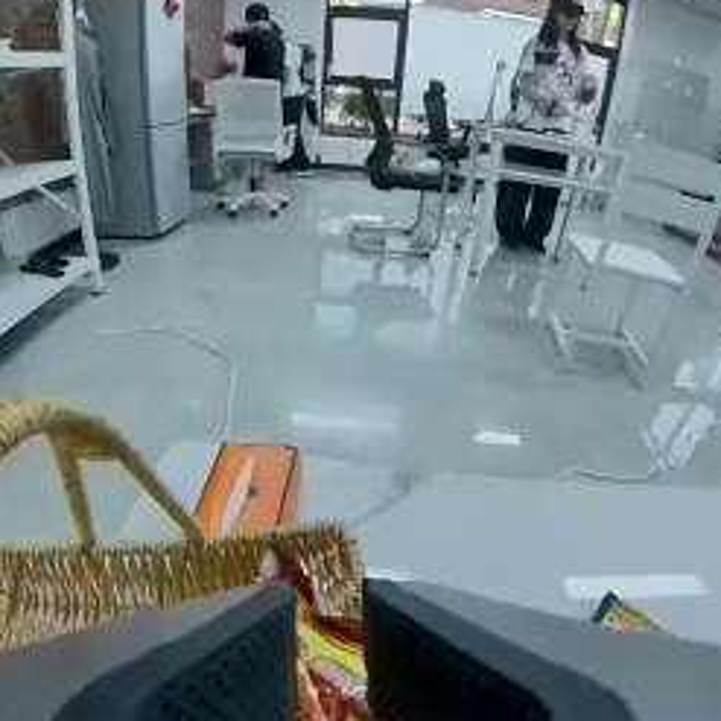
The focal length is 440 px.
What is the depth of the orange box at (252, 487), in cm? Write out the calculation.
Real span ~ 8.9 cm
Edge pixels: (205, 487), (299, 487)
Span in pixels = 299 - 205 = 94 px
Depth = focal length * real span / span in pixels = 440 * 8.9 / 94 = 41.7 cm
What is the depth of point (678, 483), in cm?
107.9
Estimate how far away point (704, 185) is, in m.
1.056
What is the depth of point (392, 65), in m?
4.520
